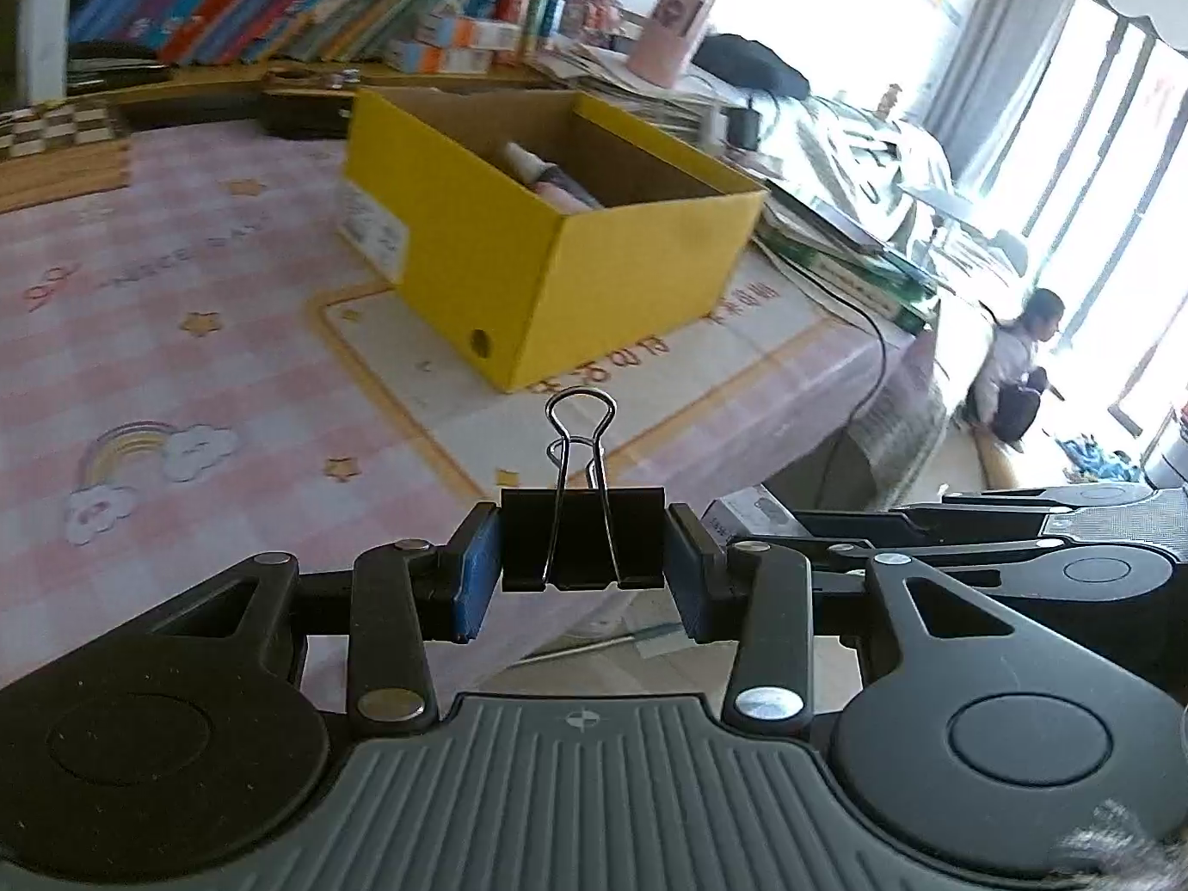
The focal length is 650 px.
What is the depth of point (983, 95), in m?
3.060
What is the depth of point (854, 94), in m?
2.311
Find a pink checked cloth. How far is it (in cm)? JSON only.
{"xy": [130, 327], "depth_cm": 32.3}
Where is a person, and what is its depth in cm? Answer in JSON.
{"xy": [1023, 371], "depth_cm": 208.4}
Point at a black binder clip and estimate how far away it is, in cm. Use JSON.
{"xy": [581, 545], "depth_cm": 12.7}
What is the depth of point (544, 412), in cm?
38.0
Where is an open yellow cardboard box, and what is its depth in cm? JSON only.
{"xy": [568, 258], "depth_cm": 33.7}
